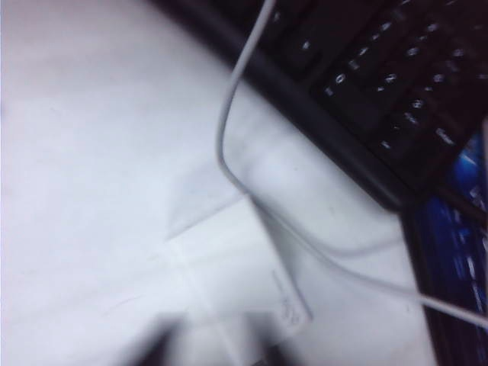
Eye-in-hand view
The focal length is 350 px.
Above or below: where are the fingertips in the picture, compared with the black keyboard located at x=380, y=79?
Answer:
Below.
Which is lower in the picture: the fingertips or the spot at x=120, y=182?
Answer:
The fingertips.
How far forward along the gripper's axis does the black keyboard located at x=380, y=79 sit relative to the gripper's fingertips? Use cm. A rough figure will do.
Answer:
12 cm.
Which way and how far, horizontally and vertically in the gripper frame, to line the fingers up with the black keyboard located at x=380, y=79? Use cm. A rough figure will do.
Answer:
7 cm right, 3 cm up.
